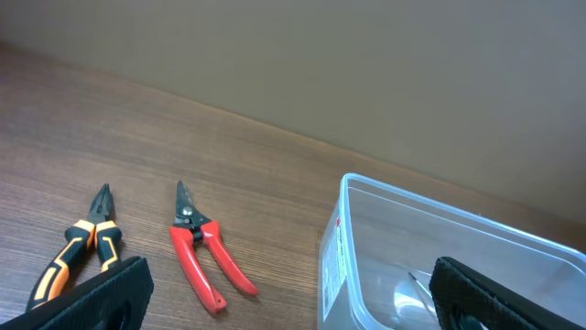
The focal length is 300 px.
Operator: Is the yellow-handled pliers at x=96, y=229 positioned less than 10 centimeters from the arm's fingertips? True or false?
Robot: false
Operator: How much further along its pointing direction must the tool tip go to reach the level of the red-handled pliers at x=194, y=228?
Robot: 17.7 centimeters
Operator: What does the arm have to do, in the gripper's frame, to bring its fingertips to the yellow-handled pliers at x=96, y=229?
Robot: left: 17.4 centimeters, down: 9.3 centimeters and forward: 13.8 centimeters
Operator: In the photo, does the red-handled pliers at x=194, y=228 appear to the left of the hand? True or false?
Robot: true
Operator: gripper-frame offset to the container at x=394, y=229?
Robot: right: 11.8 centimeters, down: 14.9 centimeters and forward: 21.0 centimeters
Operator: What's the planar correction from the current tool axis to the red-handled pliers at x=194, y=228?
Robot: left: 10.3 centimeters and down: 12.2 centimeters
